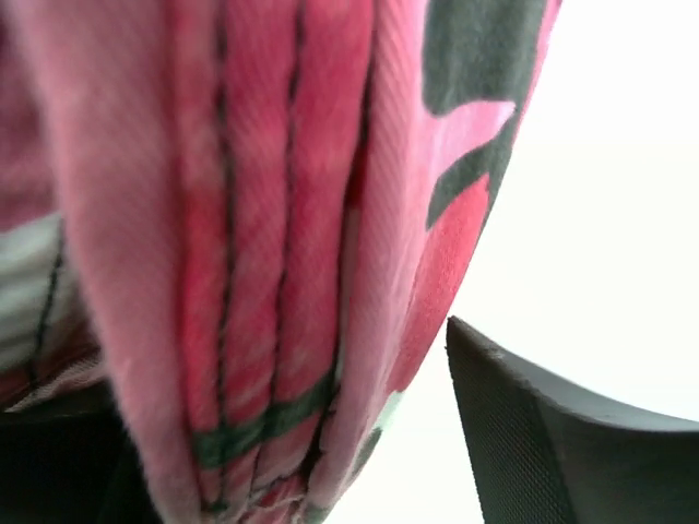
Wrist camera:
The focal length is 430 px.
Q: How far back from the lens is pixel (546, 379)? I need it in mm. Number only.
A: 92
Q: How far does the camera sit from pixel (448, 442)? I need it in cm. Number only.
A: 40.1
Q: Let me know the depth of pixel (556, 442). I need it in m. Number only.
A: 0.064
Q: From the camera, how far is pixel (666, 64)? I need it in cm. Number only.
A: 43.7
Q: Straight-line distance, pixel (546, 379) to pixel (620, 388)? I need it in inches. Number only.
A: 20.5
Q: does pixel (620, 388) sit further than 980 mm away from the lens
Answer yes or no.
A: No.
